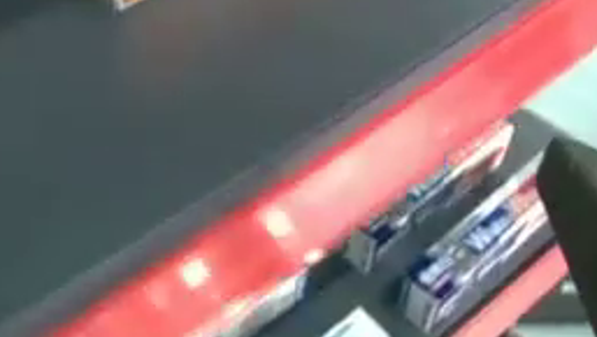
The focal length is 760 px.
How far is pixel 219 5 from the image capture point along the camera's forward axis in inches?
14.25

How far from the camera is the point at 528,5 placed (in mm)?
390

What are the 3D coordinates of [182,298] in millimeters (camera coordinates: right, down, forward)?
(-43, 48, 272)

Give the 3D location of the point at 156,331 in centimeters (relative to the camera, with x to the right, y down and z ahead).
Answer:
(-5.1, 5.9, 26.6)

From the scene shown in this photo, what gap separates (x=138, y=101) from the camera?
1.025 ft

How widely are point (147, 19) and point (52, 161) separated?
96 mm

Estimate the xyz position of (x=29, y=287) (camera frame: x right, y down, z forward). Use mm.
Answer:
(-91, 40, 244)

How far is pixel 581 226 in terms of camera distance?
0.393 feet

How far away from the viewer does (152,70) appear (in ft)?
1.07

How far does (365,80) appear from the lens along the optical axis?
0.33 metres

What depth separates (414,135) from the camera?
35.7 cm

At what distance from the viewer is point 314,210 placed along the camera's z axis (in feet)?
1.05

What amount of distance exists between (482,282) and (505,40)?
37.1cm

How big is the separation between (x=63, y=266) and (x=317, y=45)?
15.7 cm

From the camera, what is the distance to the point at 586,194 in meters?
0.12

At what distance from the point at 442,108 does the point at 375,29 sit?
0.05 meters
